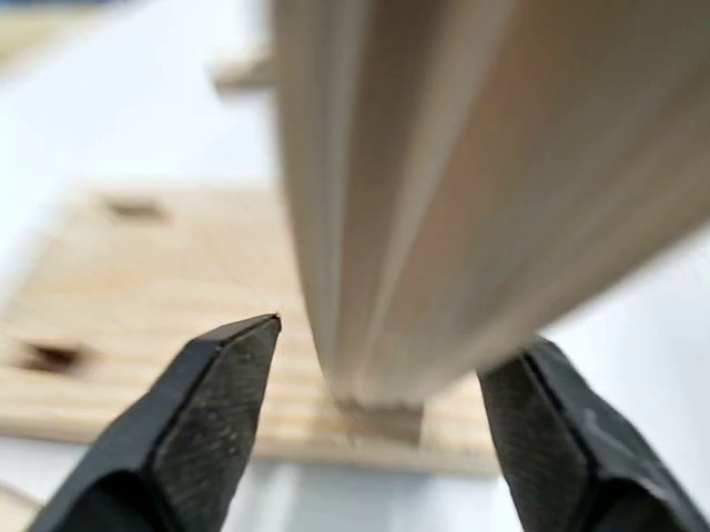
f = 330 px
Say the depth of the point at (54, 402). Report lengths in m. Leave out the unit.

0.137

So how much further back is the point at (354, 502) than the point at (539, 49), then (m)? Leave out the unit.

0.082

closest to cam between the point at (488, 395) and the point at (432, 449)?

point at (488, 395)

